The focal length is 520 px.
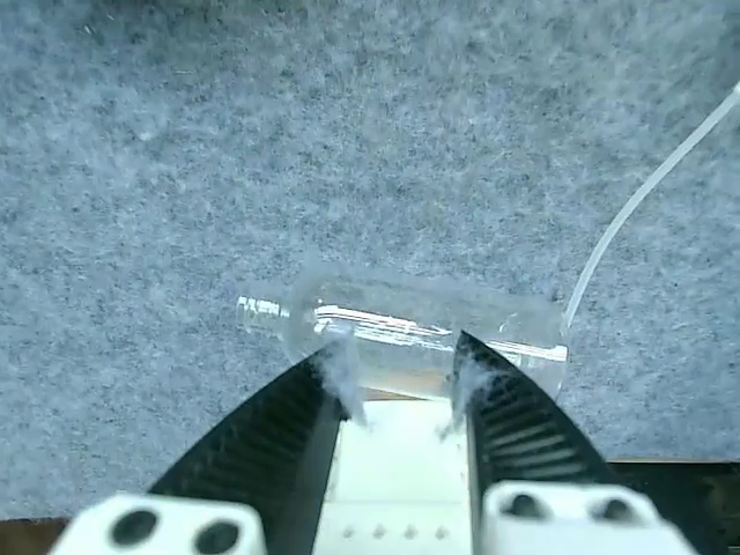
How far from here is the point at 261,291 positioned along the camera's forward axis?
7.96 inches

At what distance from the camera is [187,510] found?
7.7cm

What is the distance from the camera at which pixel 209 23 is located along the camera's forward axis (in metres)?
0.160

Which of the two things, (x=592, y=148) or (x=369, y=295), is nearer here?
(x=592, y=148)

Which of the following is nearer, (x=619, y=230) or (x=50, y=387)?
(x=619, y=230)

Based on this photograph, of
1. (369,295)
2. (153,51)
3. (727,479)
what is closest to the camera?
(153,51)

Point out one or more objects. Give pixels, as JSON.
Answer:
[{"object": "clear bottle", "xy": [405, 325]}]

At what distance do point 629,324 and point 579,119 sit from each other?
83 millimetres

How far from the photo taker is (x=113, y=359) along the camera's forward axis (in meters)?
0.222

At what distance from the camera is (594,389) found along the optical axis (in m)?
0.216

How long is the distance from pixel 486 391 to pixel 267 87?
0.382 feet

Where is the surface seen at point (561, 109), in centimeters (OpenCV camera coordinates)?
(6.1, -5.2, 16.6)

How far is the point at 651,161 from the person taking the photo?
17.1 centimetres

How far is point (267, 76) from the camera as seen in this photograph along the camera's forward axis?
166 mm

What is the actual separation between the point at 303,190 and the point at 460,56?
67mm

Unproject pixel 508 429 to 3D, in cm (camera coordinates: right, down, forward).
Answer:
(2.7, 3.0, 10.1)

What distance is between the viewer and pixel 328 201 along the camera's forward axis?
0.184 metres

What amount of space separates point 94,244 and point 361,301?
0.337 feet
